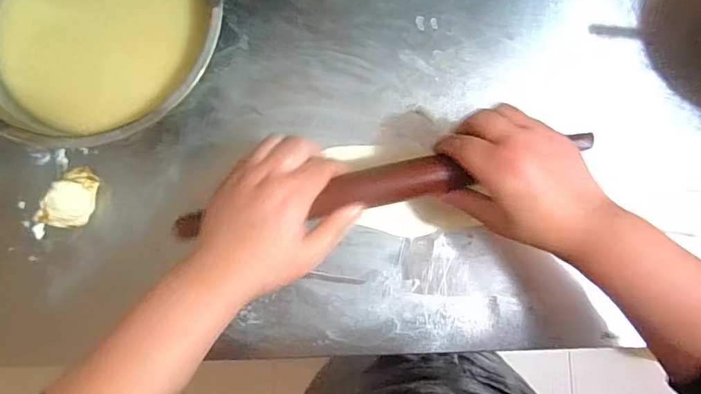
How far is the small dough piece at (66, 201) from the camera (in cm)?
40.9
